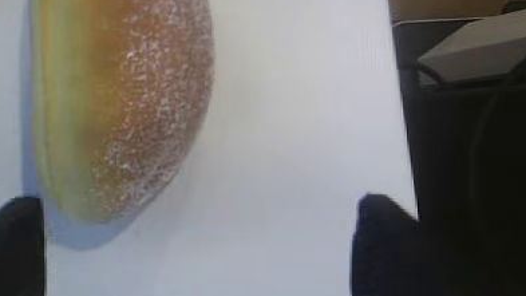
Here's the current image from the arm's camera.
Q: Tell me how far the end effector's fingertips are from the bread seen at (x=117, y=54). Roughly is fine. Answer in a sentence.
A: Measured from the fingertips, the bread seen at (x=117, y=54) is 0.09 metres away.
